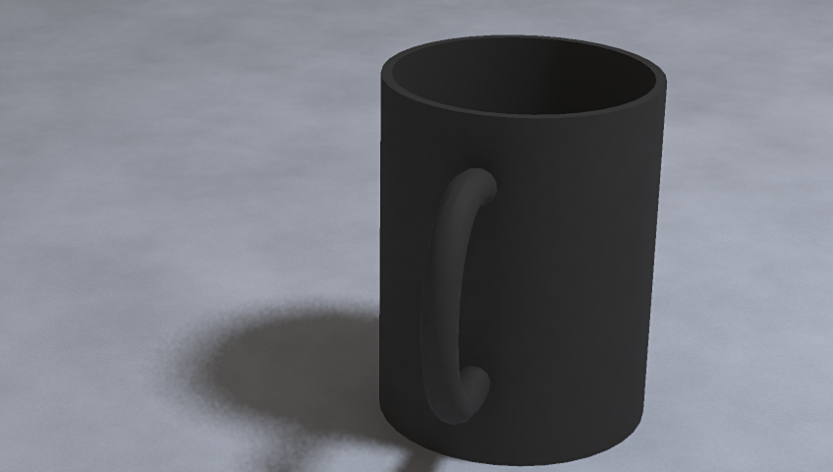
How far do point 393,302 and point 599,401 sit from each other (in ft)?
0.215

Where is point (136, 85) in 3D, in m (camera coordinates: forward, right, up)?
(0.816, -0.135, 0.073)

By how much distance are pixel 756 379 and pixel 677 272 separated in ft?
0.278

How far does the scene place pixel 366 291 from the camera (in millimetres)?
596

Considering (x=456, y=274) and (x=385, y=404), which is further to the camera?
(x=385, y=404)

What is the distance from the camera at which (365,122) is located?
2.522ft

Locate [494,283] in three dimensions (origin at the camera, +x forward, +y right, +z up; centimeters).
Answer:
(46.4, 2.1, -1.3)

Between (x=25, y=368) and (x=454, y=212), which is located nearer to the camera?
(x=454, y=212)

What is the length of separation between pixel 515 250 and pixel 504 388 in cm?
4.2

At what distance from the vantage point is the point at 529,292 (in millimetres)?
464

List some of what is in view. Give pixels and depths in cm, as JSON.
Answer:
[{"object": "mug", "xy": [526, 245], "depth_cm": 45.9}]

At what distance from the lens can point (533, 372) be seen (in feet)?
1.553

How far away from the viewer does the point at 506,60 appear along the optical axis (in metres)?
0.520

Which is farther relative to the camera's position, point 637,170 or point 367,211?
point 367,211

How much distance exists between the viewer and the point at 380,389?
513 millimetres

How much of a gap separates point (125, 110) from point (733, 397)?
361 millimetres

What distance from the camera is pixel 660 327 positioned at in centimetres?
57.1

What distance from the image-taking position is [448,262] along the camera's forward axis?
429 mm
